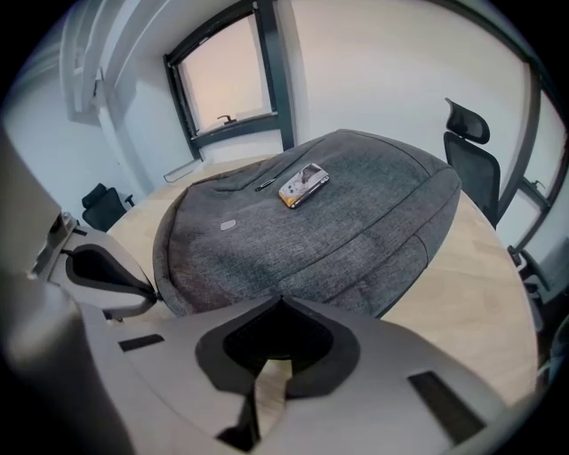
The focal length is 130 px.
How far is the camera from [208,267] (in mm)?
129

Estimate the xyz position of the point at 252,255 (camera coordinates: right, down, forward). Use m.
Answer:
(-0.032, 0.026, 0.133)

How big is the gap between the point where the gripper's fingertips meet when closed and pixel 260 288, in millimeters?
20

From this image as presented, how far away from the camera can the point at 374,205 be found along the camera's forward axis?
5.28 inches

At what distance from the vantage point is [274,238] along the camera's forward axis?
0.144 meters

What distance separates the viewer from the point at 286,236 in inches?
5.67

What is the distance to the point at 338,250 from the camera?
0.396 feet

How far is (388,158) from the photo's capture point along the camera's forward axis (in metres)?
0.149

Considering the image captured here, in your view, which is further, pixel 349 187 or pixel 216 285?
pixel 349 187

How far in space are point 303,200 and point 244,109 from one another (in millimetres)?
965

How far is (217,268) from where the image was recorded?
0.127m

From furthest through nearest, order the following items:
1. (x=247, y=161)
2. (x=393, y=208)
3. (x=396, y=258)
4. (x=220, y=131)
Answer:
(x=220, y=131)
(x=247, y=161)
(x=393, y=208)
(x=396, y=258)

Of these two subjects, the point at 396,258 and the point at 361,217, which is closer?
the point at 396,258

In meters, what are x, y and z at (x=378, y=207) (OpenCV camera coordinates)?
(0.106, -0.025, 0.132)

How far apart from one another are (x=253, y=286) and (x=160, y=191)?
746mm

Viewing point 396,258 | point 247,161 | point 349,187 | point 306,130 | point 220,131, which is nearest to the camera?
point 396,258

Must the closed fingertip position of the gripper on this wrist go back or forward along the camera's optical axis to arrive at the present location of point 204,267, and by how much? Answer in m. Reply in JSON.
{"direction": "forward", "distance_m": 0.023}

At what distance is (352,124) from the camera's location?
1.861ft

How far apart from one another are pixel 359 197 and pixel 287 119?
72.7 cm

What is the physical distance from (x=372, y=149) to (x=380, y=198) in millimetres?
93

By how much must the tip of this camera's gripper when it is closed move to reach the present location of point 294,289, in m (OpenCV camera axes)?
(0.017, 0.002, 0.011)

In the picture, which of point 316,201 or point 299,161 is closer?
point 316,201

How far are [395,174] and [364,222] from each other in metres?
0.091

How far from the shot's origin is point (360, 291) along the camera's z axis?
0.094 meters

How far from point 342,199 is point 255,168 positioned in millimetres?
201

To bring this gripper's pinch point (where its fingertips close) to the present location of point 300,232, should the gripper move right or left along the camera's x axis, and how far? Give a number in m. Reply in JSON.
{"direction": "right", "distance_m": 0.025}

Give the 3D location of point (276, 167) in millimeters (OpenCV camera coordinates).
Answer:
(-13, -122, 247)
